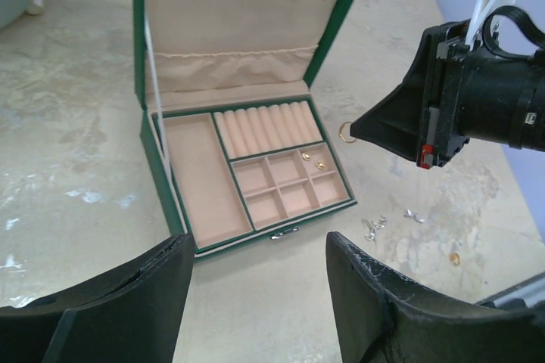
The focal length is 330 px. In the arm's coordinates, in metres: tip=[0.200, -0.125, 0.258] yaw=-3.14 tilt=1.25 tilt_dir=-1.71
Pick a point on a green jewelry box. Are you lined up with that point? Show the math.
Green jewelry box: pixel (247, 172)
Going straight down, the gripper lands at: (178, 285)
Gap right in the image: about 0.060 m
Gap up in the image: about 0.131 m
Image right, in the arm's axes = (cos(yaw), sin(yaw)) = (cos(-3.14), sin(-3.14)) = (-1.000, -0.002)
Image up, in the arm's axes = (-sin(yaw), cos(yaw)) = (0.002, -1.000)
Move = gap right * image right + gap up * image up = 0.060 * (-1.000, -0.002) + 0.131 * (0.002, -1.000) = (-0.060, -0.131) m
New position = tip + move = (0.200, -0.125) + (-0.060, -0.131) = (0.140, -0.256) m
Length of the move = sqrt((-0.060)^2 + (-0.131)^2) = 0.144 m
Lined up (within 0.02 m)? 0.144 >= 0.02, so no
